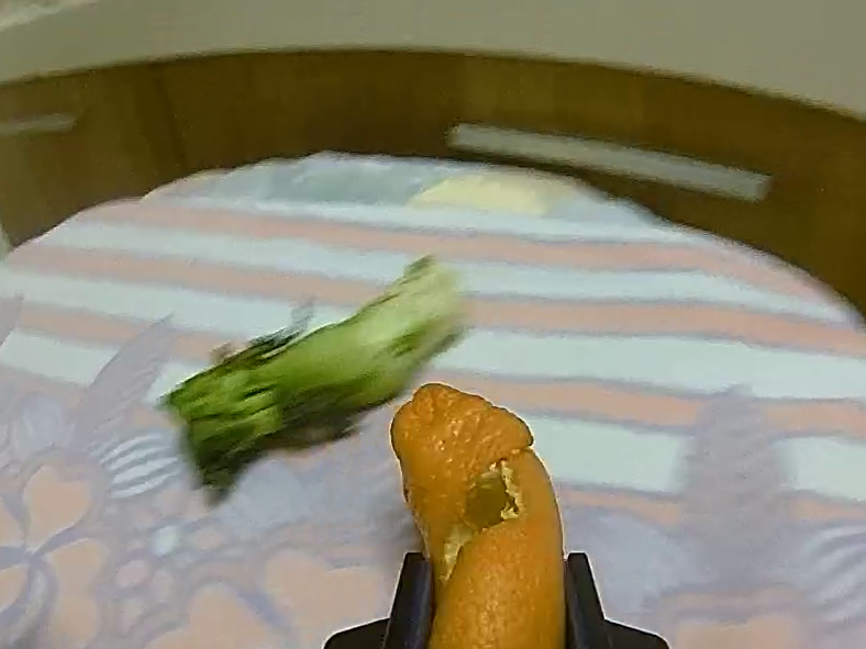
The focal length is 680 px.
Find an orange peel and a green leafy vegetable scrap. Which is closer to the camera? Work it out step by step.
Orange peel: pixel (490, 626), depth ≈ 9.0 cm
Green leafy vegetable scrap: pixel (314, 384), depth ≈ 18.2 cm
Comparison: 9.0 < 18.2
Closer to the camera: orange peel
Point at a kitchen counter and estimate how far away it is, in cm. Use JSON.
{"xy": [501, 0], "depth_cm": 23.8}
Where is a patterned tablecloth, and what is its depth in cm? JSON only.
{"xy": [831, 615], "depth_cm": 14.3}
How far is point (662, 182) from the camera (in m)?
0.279
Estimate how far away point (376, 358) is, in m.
0.189
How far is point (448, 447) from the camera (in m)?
0.121
